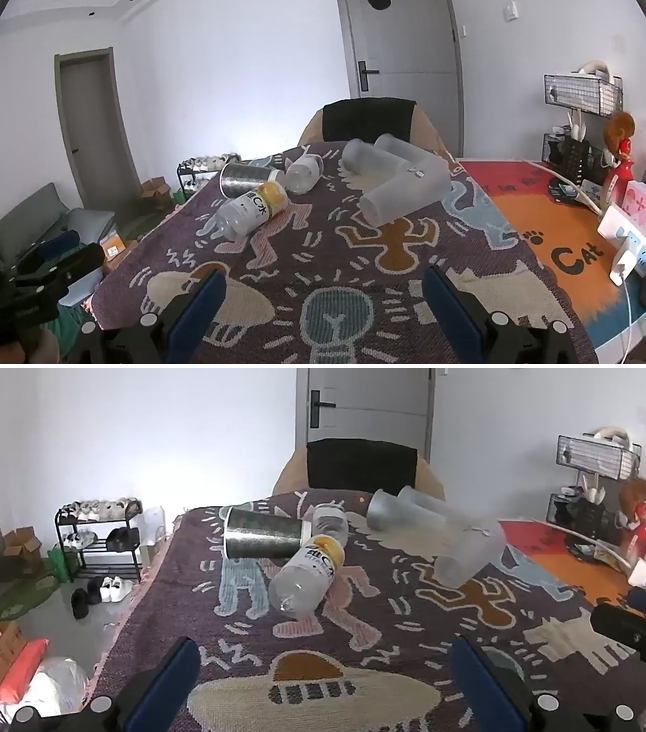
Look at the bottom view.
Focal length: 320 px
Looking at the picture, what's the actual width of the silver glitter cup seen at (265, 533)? 2.7 in
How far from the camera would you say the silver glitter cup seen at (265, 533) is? 19.1 in
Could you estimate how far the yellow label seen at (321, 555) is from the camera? 15.8 in
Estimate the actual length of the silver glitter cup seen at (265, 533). 5.4 in
